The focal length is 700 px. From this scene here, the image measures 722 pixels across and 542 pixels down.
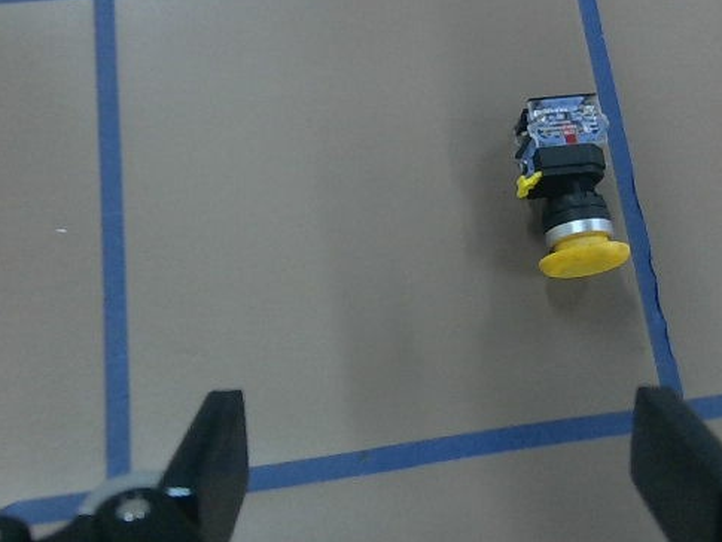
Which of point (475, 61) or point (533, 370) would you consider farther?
point (475, 61)

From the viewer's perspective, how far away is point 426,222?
321mm

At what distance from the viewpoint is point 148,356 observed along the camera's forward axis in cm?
30.2

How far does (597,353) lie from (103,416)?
21.5cm

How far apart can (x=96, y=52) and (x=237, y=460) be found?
254mm

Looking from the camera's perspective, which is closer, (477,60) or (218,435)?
(218,435)

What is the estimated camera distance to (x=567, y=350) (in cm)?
31.2

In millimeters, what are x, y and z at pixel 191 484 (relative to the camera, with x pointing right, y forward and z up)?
(-27, 115, -35)

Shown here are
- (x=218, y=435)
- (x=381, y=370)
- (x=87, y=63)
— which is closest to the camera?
(x=218, y=435)

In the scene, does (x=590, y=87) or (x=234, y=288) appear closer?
(x=234, y=288)

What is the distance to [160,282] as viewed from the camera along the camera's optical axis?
0.31m

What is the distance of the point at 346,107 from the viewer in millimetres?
331

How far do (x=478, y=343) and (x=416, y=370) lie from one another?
0.101ft

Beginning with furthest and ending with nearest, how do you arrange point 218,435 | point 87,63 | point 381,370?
point 87,63
point 381,370
point 218,435

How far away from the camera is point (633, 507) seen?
0.30 metres

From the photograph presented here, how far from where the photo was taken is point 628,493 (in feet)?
0.98

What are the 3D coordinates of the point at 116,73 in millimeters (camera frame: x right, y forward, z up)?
(-115, 329, 93)

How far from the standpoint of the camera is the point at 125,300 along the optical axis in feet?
1.01

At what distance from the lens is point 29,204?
1.030 ft

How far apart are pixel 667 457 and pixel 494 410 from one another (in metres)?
0.18

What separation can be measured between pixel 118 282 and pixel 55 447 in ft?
0.24

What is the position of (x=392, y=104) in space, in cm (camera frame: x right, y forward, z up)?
(1.5, 33.3, 8.0)

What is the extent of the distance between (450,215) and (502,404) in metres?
0.09
